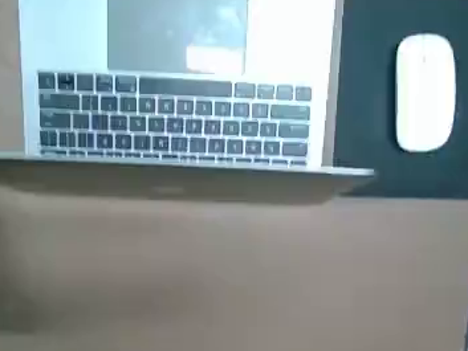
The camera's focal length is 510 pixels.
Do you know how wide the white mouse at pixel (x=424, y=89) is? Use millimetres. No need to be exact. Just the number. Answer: 58
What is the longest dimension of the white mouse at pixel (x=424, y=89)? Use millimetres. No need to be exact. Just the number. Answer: 115
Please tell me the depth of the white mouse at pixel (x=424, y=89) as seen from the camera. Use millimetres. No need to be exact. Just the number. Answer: 502
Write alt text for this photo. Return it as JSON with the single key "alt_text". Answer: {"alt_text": "Overhead view of an open silver laptop with dark keys, next to a white mouse on a dark mat."}
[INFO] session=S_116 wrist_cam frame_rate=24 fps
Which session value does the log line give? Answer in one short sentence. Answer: The session value in the log line is S_116.
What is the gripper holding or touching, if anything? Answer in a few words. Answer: Nothing; no gripper is visible
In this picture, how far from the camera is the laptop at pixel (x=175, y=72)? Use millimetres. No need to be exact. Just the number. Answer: 510
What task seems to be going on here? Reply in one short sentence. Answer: No clear task is visible; the camera is just looking down at a desk.
